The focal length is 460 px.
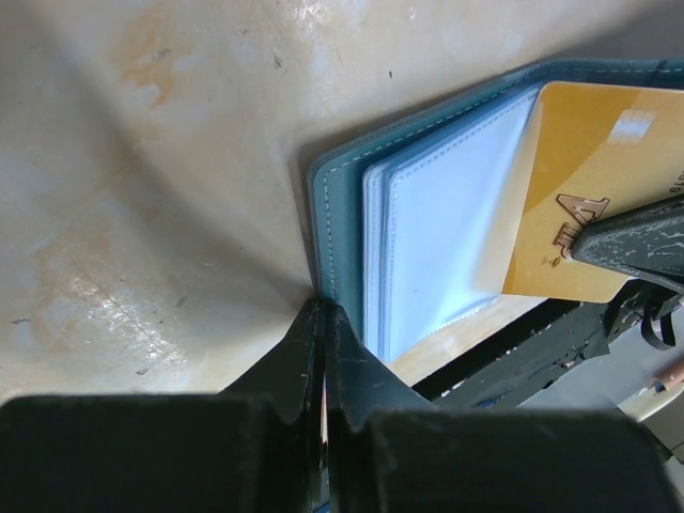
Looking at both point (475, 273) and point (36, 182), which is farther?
point (475, 273)

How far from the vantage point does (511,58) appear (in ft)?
0.386

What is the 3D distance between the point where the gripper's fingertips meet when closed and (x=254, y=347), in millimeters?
24

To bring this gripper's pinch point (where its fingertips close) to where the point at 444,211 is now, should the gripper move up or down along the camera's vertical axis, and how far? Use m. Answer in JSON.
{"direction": "up", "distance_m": 0.032}

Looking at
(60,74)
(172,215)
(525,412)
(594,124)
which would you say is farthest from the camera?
(594,124)

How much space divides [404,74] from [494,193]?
53 mm

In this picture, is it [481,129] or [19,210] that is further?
[481,129]

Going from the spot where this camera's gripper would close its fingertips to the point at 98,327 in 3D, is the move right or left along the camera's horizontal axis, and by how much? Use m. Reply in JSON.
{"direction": "left", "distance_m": 0.053}

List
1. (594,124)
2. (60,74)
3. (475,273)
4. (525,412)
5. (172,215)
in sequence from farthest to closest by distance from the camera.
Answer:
(475,273) → (594,124) → (172,215) → (60,74) → (525,412)

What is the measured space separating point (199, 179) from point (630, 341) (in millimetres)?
449

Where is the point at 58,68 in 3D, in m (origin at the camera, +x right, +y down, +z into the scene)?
(-0.045, -0.030, 0.070)

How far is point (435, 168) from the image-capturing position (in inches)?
4.62

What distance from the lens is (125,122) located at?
8.1 cm

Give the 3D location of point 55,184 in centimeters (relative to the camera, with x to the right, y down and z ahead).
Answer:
(-5.3, -1.3, 8.2)

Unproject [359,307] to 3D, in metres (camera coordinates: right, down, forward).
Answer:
(0.005, 0.016, 0.146)

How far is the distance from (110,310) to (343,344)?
57mm

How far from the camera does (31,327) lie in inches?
3.96

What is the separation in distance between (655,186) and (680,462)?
5.166 m

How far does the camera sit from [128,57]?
0.243ft

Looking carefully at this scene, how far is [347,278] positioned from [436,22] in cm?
7.0

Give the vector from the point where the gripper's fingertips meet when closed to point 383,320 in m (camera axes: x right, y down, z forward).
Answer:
(0.020, 0.002, 0.005)

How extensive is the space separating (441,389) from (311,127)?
0.216m

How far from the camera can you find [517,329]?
0.278 m

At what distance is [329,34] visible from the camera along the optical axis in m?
0.089

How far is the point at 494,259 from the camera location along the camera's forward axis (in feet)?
0.540

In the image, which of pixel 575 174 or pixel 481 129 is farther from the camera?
pixel 575 174

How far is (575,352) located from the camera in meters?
0.337
